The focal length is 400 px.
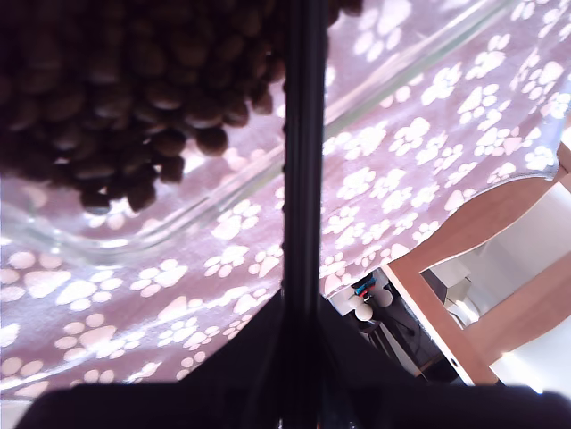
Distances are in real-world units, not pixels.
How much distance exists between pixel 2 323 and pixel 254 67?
0.181m

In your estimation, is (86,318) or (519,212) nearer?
(86,318)

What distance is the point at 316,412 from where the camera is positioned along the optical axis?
0.105 metres

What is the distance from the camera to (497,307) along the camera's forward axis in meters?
0.513

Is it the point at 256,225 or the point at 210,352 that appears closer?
the point at 256,225

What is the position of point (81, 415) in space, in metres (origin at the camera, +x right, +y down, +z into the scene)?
(-0.027, 0.026, 0.052)

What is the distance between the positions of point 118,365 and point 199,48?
26.3 centimetres

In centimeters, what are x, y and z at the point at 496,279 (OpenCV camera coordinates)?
(62.9, 19.3, 124.9)

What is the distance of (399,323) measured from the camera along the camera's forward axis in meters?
2.353

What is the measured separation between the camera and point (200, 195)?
0.208m

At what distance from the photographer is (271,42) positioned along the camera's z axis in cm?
10.8

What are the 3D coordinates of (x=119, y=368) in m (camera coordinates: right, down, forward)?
(-0.125, 0.110, 0.295)

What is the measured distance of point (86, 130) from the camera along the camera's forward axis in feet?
0.313

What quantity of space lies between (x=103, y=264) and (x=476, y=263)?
128.7 centimetres

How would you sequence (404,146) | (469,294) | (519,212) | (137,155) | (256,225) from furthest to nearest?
(469,294), (519,212), (404,146), (256,225), (137,155)

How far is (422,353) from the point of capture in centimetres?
231.6

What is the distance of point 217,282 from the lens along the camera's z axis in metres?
0.285

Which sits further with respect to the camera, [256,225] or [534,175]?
[534,175]

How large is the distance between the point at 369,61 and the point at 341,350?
16.0 cm

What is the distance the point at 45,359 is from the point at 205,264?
0.105 m

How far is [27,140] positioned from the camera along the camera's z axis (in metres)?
0.087

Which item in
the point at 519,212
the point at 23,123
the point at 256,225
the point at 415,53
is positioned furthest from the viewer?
the point at 519,212
